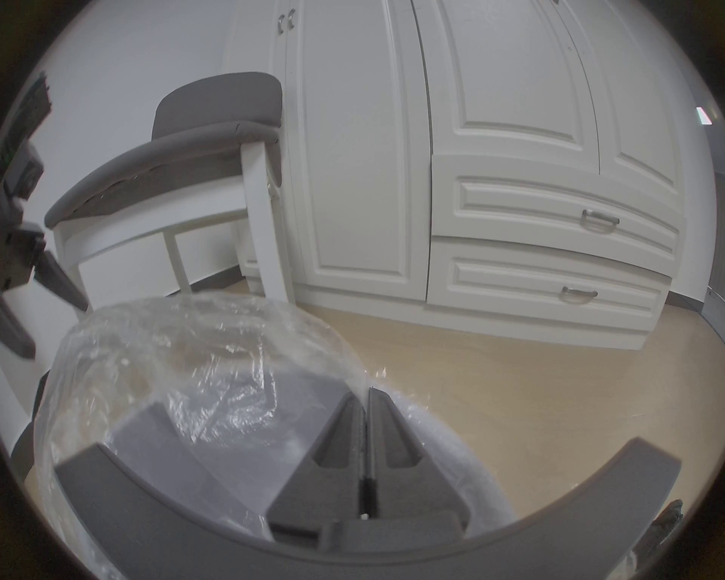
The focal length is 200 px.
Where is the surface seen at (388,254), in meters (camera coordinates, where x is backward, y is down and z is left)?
(-0.504, -0.095, -0.068)

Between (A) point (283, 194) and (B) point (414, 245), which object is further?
(A) point (283, 194)

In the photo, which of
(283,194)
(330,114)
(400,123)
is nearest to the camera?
(400,123)

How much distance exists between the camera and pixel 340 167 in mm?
454

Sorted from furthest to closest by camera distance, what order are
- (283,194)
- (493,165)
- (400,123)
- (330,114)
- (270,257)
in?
(283,194) → (330,114) → (400,123) → (493,165) → (270,257)

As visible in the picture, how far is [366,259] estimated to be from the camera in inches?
21.09

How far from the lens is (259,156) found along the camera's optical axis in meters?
0.166

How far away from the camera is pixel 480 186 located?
34.0 centimetres

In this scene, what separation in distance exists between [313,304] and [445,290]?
0.455 m

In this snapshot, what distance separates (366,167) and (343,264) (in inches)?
10.76

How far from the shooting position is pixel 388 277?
533 millimetres

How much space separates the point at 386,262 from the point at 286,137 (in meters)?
0.481

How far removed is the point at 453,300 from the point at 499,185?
29.1cm

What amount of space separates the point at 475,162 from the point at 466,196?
7.5 centimetres

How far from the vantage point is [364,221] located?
493 mm

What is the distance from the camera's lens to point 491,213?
0.353 meters

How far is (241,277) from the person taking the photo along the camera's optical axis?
997 mm

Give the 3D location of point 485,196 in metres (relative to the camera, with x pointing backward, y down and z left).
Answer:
(-0.345, -0.196, -0.257)

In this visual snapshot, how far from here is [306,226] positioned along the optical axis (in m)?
0.570

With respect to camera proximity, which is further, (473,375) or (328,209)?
(328,209)

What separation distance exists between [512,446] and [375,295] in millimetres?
484

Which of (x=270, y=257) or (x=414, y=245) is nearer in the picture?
(x=270, y=257)

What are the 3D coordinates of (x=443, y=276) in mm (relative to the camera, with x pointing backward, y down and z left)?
(-466, -34, -201)
